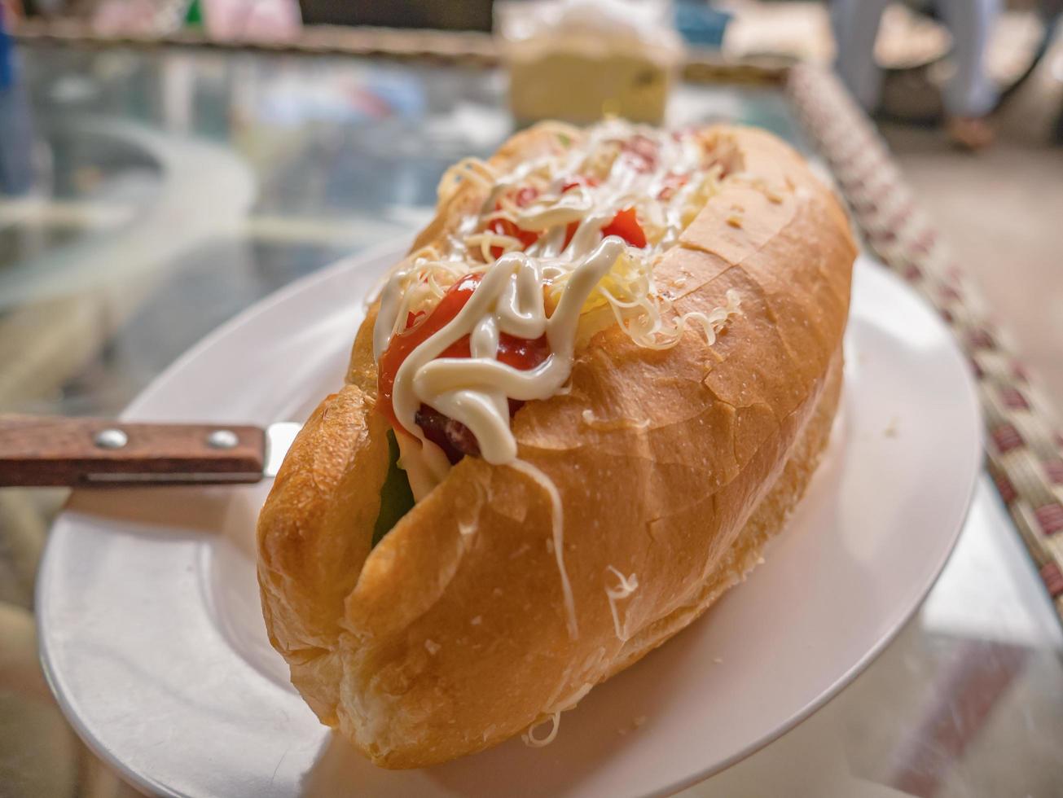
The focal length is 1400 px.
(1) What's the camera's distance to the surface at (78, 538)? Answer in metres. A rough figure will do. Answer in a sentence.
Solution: The range from the camera to the surface at (78, 538) is 0.31 m.
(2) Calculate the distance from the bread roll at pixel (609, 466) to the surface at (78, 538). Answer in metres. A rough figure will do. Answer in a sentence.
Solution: Taking depth into account, the bread roll at pixel (609, 466) and the surface at (78, 538) are 0.12 m apart.
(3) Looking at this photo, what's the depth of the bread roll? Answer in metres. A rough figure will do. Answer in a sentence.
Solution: Along the camera's viewing axis, the bread roll is 0.27 m out.
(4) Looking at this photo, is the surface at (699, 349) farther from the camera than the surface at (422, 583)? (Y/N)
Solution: Y
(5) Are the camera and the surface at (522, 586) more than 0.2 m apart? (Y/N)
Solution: Y
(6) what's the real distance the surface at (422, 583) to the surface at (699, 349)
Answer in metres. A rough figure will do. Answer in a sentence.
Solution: The 3D distance between the surface at (422, 583) and the surface at (699, 349) comes to 0.08 m.
